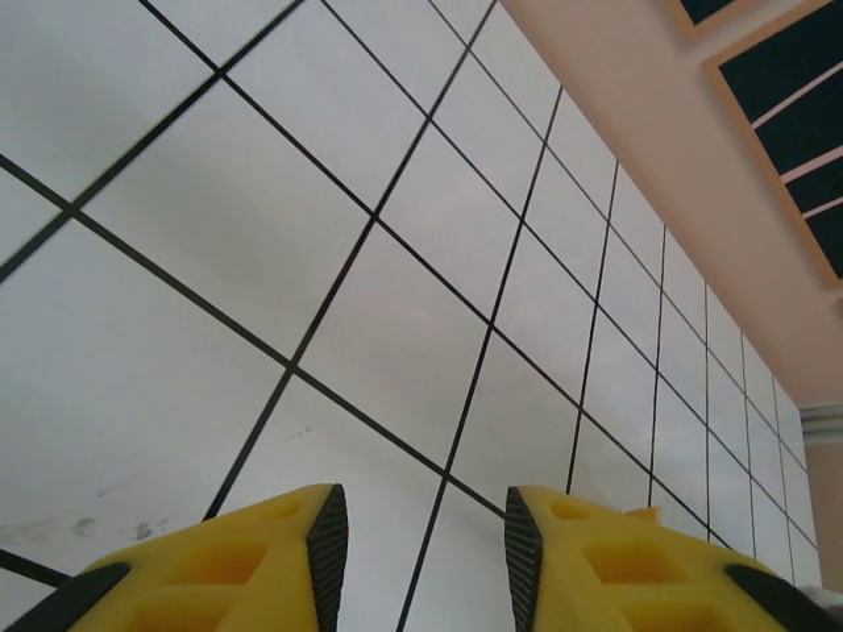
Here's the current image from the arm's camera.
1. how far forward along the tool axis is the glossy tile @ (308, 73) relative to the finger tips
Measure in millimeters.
239 mm
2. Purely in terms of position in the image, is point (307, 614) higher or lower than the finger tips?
lower
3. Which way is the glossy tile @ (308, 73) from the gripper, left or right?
left
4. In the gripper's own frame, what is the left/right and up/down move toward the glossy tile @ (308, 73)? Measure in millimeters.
62 mm left / 67 mm up
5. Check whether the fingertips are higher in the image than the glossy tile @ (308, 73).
no
